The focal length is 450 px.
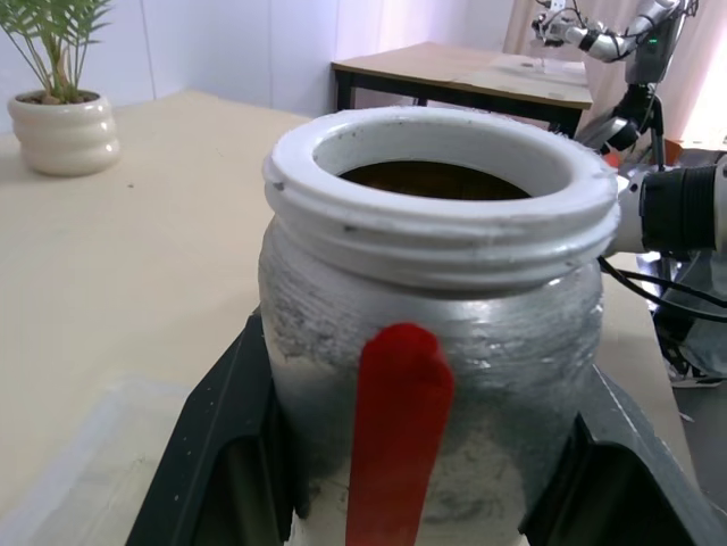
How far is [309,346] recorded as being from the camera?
58 mm

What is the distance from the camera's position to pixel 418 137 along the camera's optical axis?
0.068 meters

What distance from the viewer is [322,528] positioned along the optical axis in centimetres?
6.7

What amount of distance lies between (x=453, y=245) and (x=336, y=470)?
0.112 ft

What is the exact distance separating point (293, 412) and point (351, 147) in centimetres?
3.8

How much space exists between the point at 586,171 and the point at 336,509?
59mm

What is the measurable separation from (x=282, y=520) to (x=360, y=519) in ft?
0.042

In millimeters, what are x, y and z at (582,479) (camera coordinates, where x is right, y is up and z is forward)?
(30, -28, 62)

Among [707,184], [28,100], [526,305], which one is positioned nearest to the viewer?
[526,305]

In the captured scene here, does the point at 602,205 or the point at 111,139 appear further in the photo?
the point at 111,139

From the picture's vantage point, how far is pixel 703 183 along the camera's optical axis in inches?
11.36

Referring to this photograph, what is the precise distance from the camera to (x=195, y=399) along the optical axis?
64 mm

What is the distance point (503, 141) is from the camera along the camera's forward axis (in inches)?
2.59

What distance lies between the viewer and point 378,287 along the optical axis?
0.056 meters

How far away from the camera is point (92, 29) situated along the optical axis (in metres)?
0.504

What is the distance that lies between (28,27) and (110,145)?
14.4 centimetres

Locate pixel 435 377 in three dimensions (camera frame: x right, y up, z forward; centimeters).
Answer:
(0.9, -1.3, 5.6)

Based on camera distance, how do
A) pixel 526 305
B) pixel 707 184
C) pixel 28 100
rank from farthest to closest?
pixel 28 100 > pixel 707 184 > pixel 526 305

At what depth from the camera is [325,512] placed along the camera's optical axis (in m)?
0.066

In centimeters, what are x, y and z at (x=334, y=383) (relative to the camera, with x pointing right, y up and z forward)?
(-0.4, -1.4, 5.7)

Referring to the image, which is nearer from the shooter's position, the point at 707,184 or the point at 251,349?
the point at 251,349

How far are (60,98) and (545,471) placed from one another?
2.174 ft

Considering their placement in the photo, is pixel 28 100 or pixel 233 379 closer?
pixel 233 379
